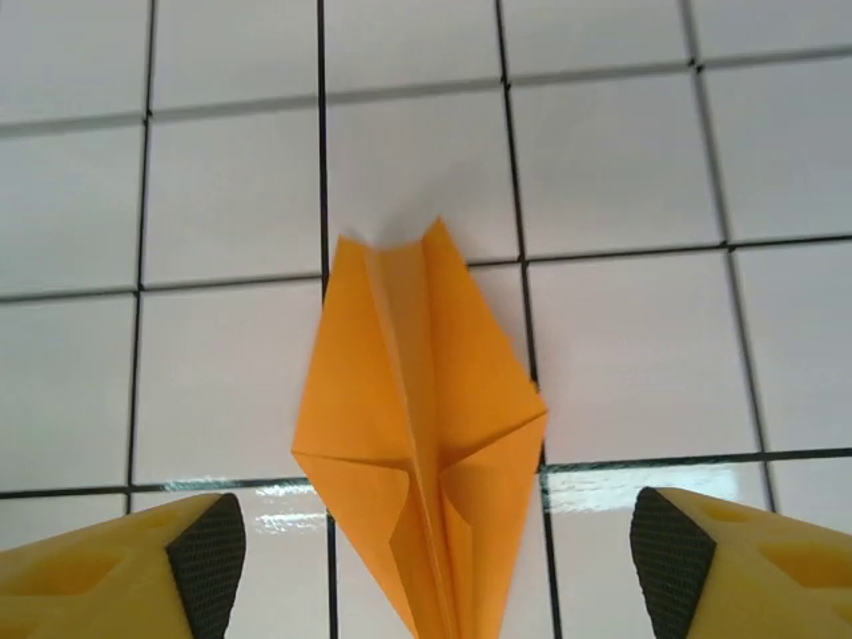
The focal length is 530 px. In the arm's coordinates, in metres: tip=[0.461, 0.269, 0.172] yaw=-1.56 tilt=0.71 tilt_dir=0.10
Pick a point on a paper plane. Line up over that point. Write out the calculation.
Paper plane: at (420, 426)
Spot straight below the gripper: (460, 480)
Gap right in the picture ≈ -0.017 m
Gap up in the picture ≈ 0.024 m
Picture right, in the arm's axes = (cos(yaw), sin(yaw)) = (cos(-1.56), sin(-1.56)) = (0.011, -1.000)
Picture up, in the arm's axes = (-sin(yaw), cos(yaw)) = (1.000, 0.011)
Move = gap right × picture right + gap up × picture up = -0.017 × (0.011, -1.000) + 0.024 × (1.000, 0.011) = (0.024, 0.017) m
Target = tip + move = (0.461, 0.269) + (0.024, 0.017) = (0.485, 0.286) m
Length of the move = √(0.024² + 0.017²) = 0.029 m
Lined up to begin with (within 0.02 m)? 0.029 ≥ 0.02, so no
